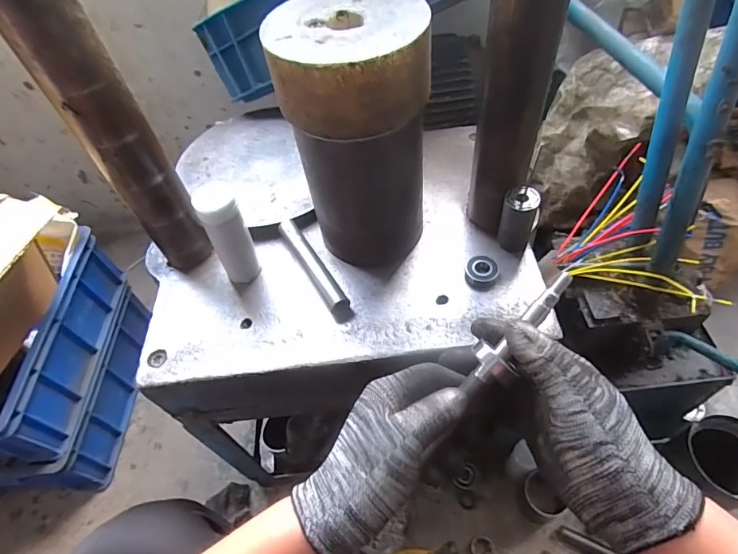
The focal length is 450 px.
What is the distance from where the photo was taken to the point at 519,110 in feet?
1.416

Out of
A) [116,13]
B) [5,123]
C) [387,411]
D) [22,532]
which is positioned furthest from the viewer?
[5,123]

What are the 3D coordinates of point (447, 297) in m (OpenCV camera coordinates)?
(0.091, 0.023, 0.509)

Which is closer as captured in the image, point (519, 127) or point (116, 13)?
point (519, 127)

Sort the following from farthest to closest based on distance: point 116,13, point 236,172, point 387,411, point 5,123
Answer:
point 5,123
point 116,13
point 236,172
point 387,411

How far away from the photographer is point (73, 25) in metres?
0.362

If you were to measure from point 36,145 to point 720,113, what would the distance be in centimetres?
134.0

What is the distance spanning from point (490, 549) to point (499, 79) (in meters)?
0.704

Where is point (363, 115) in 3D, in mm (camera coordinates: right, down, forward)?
(-4, -138, 380)

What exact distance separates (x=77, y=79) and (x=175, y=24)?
59.4 centimetres

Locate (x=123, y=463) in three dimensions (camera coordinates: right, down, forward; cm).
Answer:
(-47.0, 35.8, 86.7)

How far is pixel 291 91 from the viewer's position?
383 mm

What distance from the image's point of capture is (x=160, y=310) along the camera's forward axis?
53.9cm

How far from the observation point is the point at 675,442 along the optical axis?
0.710 meters

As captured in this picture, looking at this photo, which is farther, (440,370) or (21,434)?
(21,434)

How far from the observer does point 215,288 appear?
1.809ft

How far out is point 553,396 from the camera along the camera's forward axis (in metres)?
0.269

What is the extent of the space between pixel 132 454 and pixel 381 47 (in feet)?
2.880

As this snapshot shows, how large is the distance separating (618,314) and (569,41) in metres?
0.641

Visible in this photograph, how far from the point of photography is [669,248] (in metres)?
0.495

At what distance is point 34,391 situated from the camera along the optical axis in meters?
0.712

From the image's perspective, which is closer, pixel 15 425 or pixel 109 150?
pixel 109 150

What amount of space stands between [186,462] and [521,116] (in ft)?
2.753
